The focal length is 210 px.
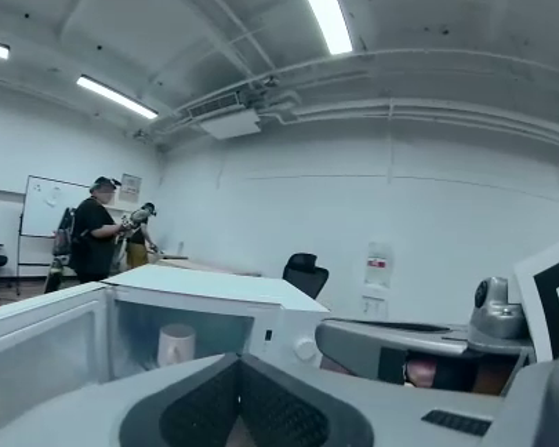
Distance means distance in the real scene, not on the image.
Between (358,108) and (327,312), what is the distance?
9.021 feet

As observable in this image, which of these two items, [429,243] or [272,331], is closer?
[272,331]

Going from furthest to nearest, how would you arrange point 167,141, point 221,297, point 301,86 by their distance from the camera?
1. point 167,141
2. point 301,86
3. point 221,297

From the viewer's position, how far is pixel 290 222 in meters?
2.991

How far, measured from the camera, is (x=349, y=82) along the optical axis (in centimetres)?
264.9

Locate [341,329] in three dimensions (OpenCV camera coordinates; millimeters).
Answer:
(43, 68, 129)

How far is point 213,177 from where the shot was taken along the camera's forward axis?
3.733 metres

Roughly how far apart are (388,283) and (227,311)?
2.503m

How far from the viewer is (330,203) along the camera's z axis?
282.4cm

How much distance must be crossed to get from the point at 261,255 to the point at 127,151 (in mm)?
3420

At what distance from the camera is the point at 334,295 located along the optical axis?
2.562 meters

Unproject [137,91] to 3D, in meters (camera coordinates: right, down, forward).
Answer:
(-2.190, -2.283, 2.706)

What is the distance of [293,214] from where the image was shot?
9.856 ft

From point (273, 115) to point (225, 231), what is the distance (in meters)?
1.919

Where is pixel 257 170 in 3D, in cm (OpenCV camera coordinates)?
(-34.2, -86.9, 338.5)

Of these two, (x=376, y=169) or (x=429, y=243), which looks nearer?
(x=429, y=243)

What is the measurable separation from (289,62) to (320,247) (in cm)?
247.2

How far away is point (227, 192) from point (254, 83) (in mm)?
1756

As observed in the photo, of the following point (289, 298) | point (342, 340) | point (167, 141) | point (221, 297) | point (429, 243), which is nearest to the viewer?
point (342, 340)

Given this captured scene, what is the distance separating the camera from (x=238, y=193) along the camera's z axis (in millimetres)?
3448

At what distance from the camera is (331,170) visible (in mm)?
2900

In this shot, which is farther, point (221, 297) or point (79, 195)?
point (79, 195)

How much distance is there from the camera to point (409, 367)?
0.088m
